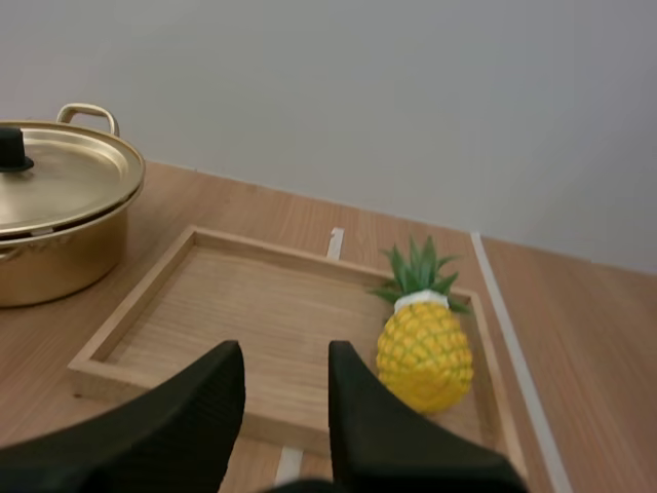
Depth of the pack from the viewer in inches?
Pack not found
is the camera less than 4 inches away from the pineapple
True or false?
False
